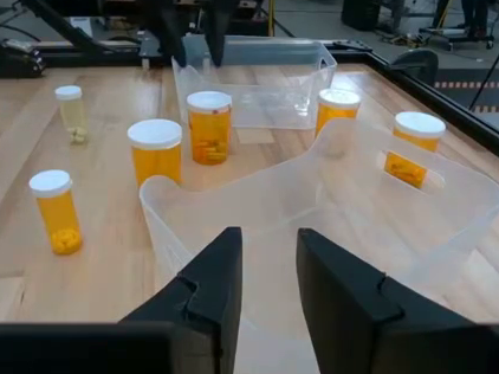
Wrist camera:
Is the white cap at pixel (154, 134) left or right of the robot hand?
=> Left!
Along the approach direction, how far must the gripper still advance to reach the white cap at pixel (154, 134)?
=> The white cap at pixel (154, 134) is 21.6 cm ahead.
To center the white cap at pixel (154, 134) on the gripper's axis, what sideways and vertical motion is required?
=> Aligning the claw with the white cap at pixel (154, 134) in the end effector's frame takes 7.9 cm left and 2.4 cm down.
